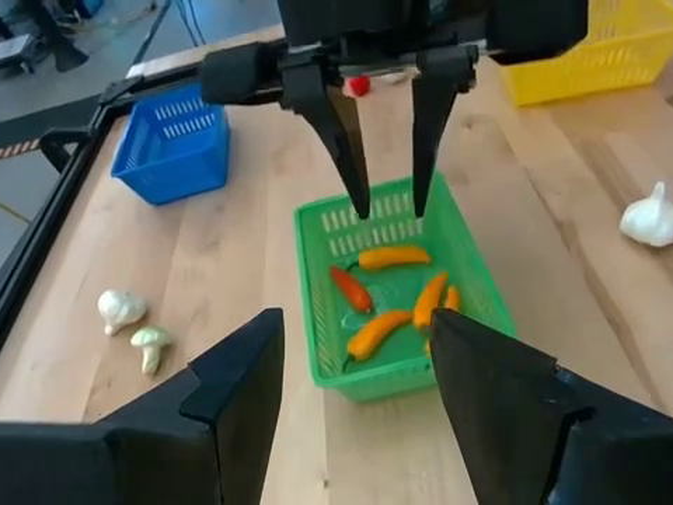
For alignment with the white garlic @ (652,223), the direction of travel is right.
The range from the camera to the pepper @ (359,299) is 33 cm.
The forward distance from the fingertips along the gripper's pointing direction to the white garlic @ (652,223) is 19 cm.
